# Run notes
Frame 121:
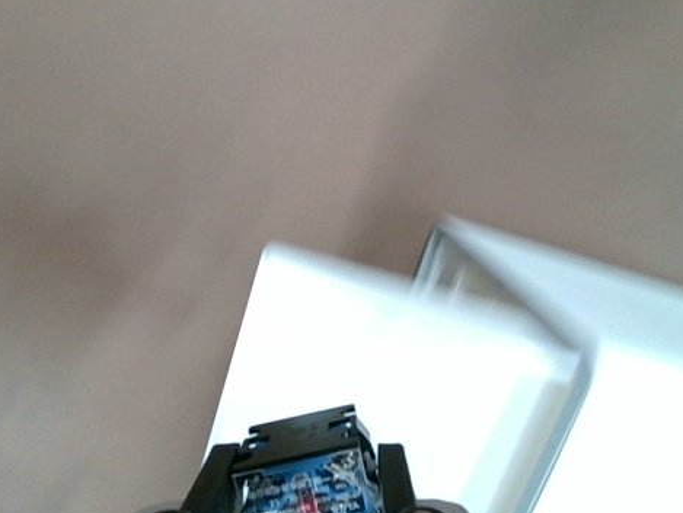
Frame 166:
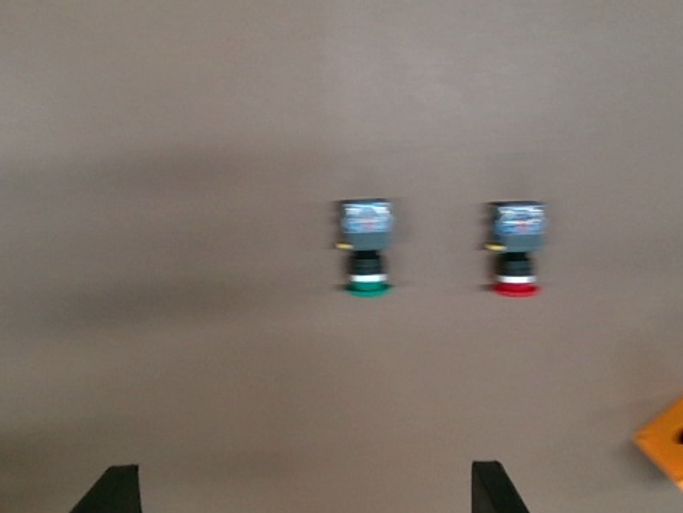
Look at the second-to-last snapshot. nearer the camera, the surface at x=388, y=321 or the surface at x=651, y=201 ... the surface at x=388, y=321
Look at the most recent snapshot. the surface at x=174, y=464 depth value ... 51.8 centimetres
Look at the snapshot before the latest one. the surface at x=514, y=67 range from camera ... 47.8 centimetres
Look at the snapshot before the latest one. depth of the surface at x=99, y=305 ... 50.4 centimetres
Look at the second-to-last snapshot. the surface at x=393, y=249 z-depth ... 51.6 centimetres
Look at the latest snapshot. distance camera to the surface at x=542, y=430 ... 52.8 centimetres
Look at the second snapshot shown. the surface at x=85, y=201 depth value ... 46.0 centimetres
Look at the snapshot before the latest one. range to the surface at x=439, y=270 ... 47.0 centimetres
